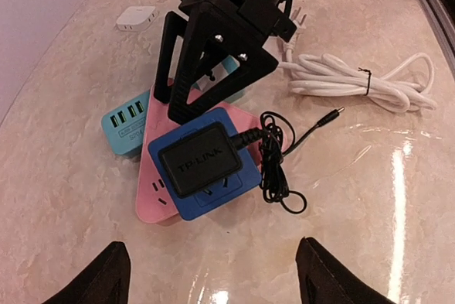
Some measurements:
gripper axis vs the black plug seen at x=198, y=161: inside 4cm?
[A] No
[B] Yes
B
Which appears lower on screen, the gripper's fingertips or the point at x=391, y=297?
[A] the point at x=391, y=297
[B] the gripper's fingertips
A
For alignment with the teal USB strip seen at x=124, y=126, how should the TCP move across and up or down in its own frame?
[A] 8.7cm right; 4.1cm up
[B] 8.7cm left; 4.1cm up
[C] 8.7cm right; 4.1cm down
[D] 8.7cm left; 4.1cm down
D
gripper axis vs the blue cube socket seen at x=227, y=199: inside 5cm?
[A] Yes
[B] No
A
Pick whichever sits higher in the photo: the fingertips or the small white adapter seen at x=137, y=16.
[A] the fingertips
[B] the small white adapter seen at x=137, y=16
B
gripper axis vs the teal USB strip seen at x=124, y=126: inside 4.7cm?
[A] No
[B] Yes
A
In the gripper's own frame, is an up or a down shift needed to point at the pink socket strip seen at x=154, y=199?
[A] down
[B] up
A
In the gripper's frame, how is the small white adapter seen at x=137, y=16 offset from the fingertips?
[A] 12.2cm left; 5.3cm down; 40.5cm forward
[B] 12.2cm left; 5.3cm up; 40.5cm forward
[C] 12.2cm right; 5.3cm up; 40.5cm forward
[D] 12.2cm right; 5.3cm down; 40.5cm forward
B
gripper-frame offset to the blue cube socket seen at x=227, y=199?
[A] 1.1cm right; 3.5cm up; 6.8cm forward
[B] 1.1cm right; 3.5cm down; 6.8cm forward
B
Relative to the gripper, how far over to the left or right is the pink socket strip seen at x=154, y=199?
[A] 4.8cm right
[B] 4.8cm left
B
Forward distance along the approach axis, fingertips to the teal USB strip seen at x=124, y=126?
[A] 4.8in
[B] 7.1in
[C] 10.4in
B
